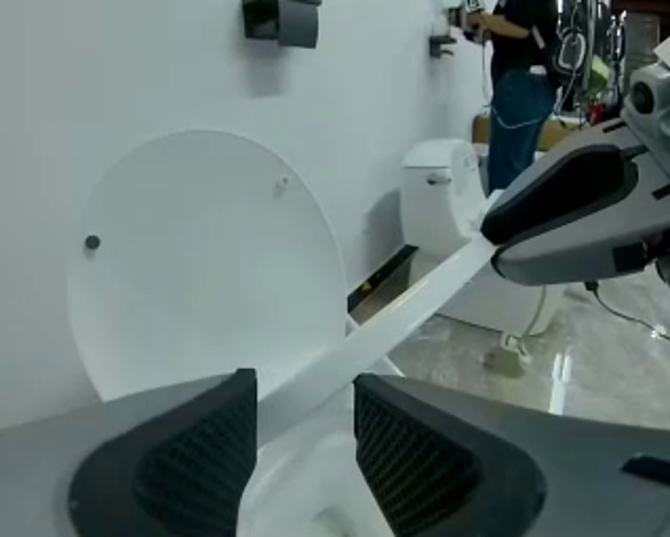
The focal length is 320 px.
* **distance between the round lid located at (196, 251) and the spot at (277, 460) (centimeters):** 36
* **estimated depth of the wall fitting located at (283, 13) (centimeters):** 54
